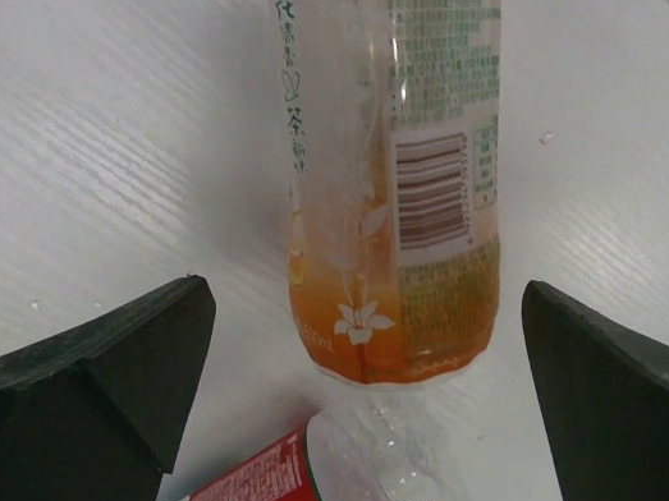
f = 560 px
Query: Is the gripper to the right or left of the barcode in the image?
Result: Left
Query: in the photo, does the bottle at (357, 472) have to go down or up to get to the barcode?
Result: Up
